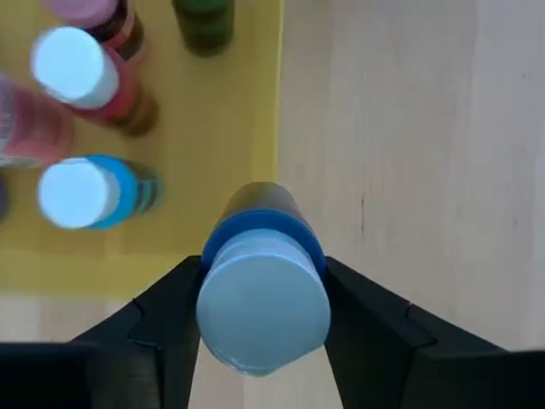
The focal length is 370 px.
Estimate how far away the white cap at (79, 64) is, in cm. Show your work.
Physical size ≈ 2.7 cm
Endpoints: (47, 92), (100, 47)
Size in pixels = √((100 − 47)² + (92 − 47)²) = 70 px
Distance from the camera = focal length × physical size / size in pixels = 370 × 2.7 / 70 = 14.3 cm
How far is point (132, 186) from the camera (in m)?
0.167
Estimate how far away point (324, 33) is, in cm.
23.4
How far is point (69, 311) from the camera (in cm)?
24.7
